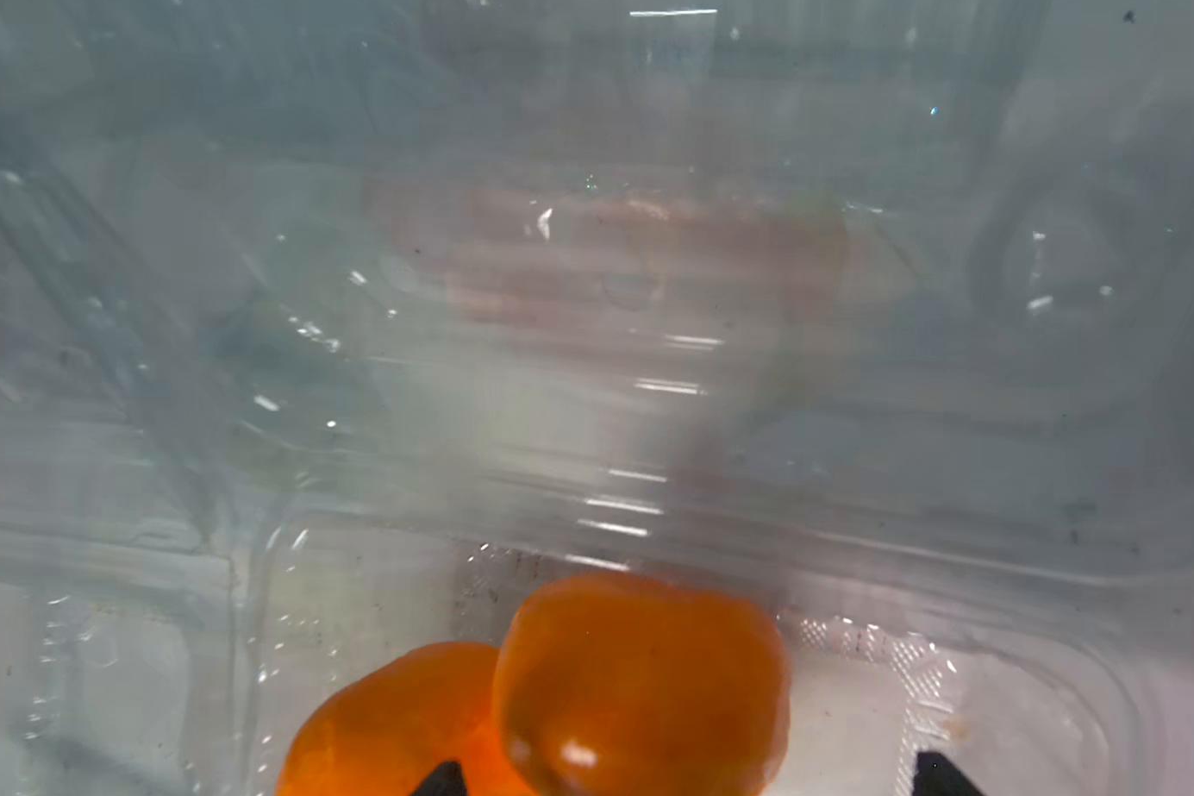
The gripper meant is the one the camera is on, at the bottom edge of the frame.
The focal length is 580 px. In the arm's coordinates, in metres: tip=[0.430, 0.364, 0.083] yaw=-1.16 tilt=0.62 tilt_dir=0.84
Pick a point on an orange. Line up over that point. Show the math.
Orange: at (641, 673)
Where the gripper would land: (696, 752)
Offset right in the image: about -0.011 m
Offset up in the image: about 0.012 m
Image right, in the arm's axes = (cos(yaw), sin(yaw)) = (cos(-1.16), sin(-1.16)) = (0.399, -0.917)
Image up, in the arm's axes = (-sin(yaw), cos(yaw)) = (0.917, 0.399)
Move = offset right * image right + offset up * image up = -0.011 * (0.399, -0.917) + 0.012 * (0.917, 0.399) = (0.007, 0.015) m
Goal = tip + move = (0.430, 0.364) + (0.007, 0.015) = (0.437, 0.379) m
Length of the move = sqrt(0.007^2 + 0.015^2) = 0.017 m
Already lined up (within 0.02 m)? 0.017 < 0.02, so yes
